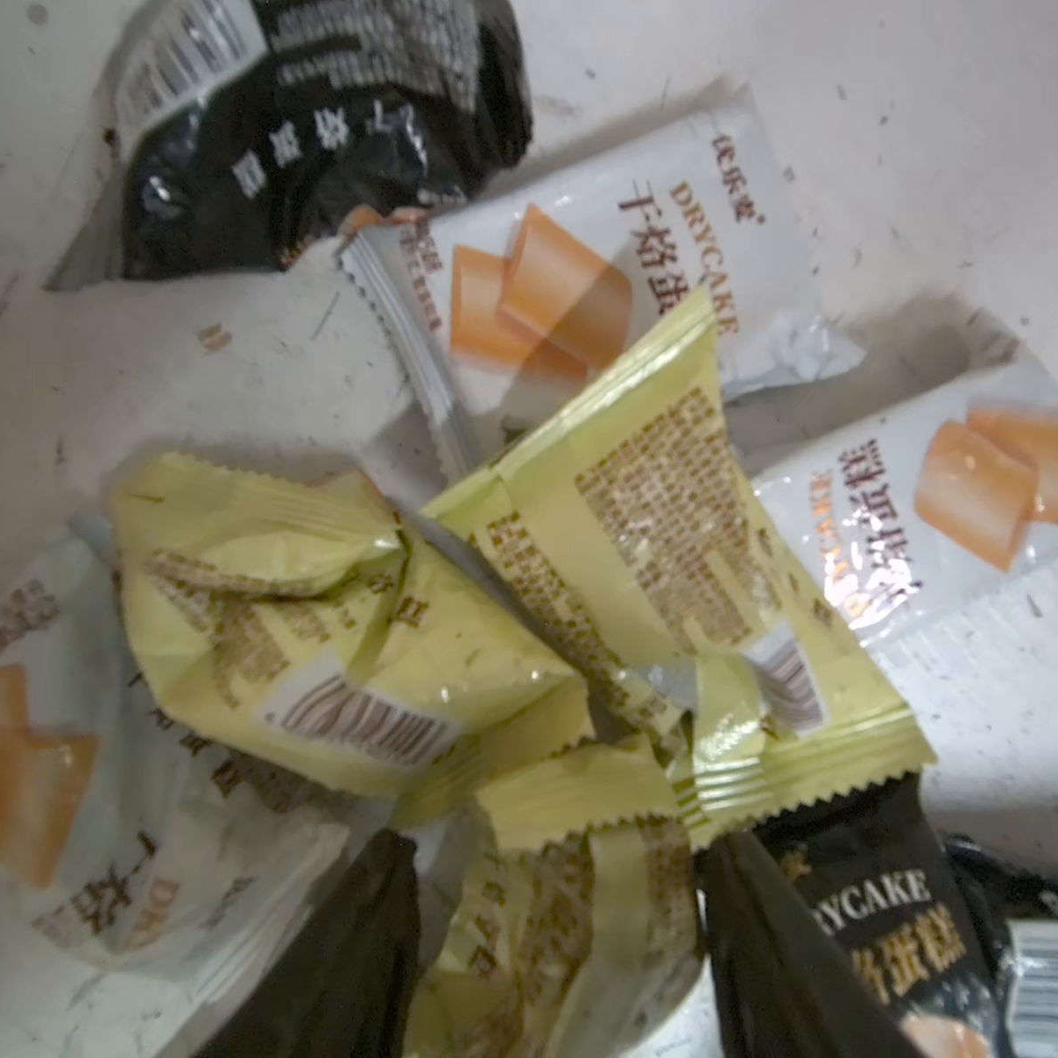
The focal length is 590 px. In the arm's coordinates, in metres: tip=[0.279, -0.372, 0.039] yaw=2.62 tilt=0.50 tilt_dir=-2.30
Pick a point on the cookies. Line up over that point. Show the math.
Cookies: pixel (637, 550)
Where the gripper would land: (565, 859)
Offset right in the image ≈ 0.010 m
Offset up in the image ≈ 0.046 m
Image right, in the arm's axes = (cos(yaw), sin(yaw)) = (cos(2.62), sin(2.62)) = (-0.867, 0.498)
Image up, in the arm's axes = (-sin(yaw), cos(yaw)) = (-0.498, -0.867)
Move = offset right × image right + offset up × image up = 0.010 × (-0.867, 0.498) + 0.046 × (-0.498, -0.867) = (-0.032, -0.035) m
Goal = tip + move = (0.279, -0.372) + (-0.032, -0.035) = (0.247, -0.407) m
Distance to move = √((-0.032)² + (-0.035)²) = 0.047 m
Lined up to begin with (within 0.02 m)? 0.047 ≥ 0.02, so no
